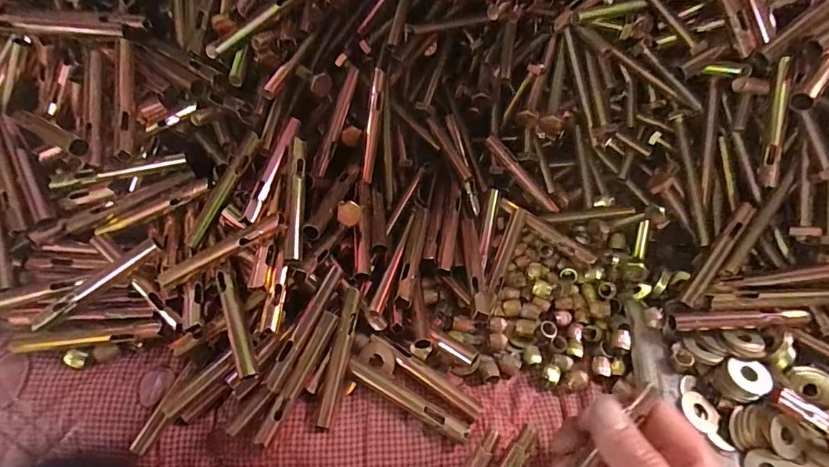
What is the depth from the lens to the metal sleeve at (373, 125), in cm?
34.3
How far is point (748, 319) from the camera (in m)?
0.291
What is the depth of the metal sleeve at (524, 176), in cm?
36.2
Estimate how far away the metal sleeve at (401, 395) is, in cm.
27.9
